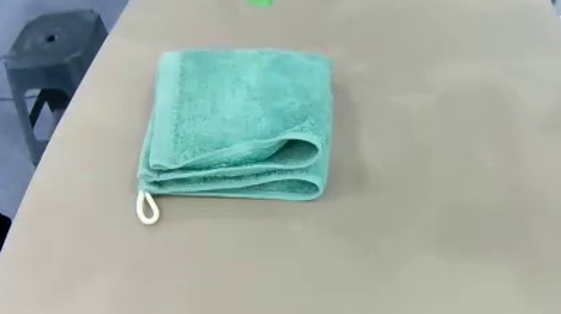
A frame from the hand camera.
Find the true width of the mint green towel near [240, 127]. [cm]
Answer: That'd be about 17.2 cm.
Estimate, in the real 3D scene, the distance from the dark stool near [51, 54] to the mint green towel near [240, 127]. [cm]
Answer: It comes to 110.0 cm.
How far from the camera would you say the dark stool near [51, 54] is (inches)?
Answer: Estimated at 48.6 in.
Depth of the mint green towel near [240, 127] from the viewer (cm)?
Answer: I'd say 45.8 cm.
